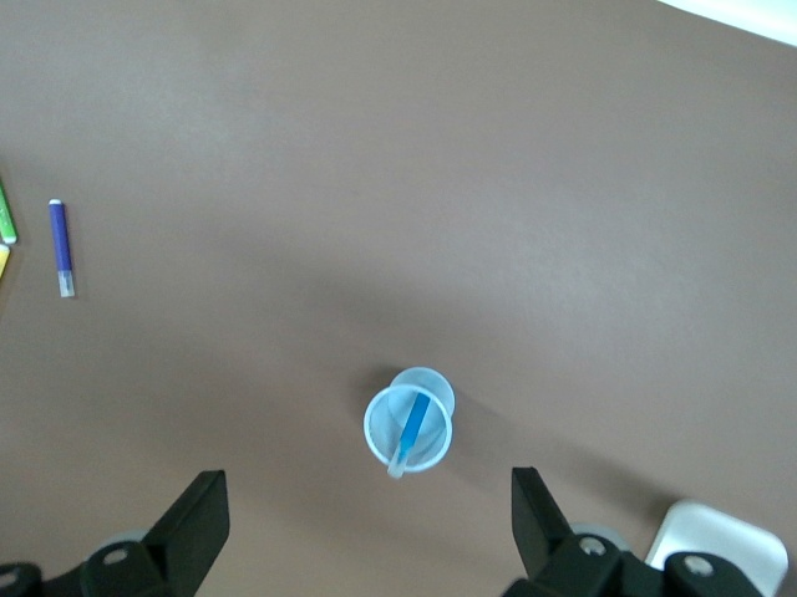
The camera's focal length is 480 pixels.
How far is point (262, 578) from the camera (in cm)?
62.9
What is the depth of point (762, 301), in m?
0.503
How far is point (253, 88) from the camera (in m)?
0.596
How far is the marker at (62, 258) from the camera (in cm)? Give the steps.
Actual size: about 13.3 cm
Opposite edges: (55, 199), (67, 296)
Apparent size = sqrt((67 - 55)^2 + (296 - 199)^2) = 98 px
Distance from the camera = focal length * actual size / apparent size = 480 * 13.3 / 98 = 65.1 cm
